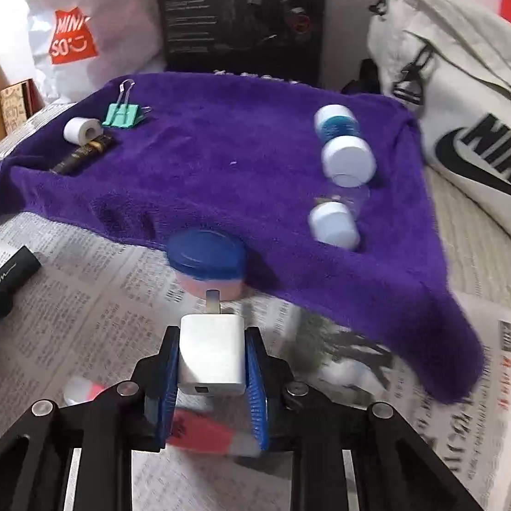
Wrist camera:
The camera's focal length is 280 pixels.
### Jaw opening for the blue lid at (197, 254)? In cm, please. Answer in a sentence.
The breadth of the blue lid at (197, 254) is about 2.2cm.

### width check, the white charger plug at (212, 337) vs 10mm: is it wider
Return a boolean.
true

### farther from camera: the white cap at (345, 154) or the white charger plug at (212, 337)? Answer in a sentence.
From the camera's viewpoint, the farther of the white cap at (345, 154) and the white charger plug at (212, 337) is the white cap.

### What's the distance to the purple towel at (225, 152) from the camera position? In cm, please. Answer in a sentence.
The depth of the purple towel at (225, 152) is 21.4cm.

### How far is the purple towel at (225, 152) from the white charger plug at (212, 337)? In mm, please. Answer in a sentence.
The estimated distance from the white charger plug at (212, 337) to the purple towel at (225, 152) is 158mm.

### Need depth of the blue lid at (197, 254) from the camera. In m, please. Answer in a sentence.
The camera is separated from the blue lid at (197, 254) by 0.120m.

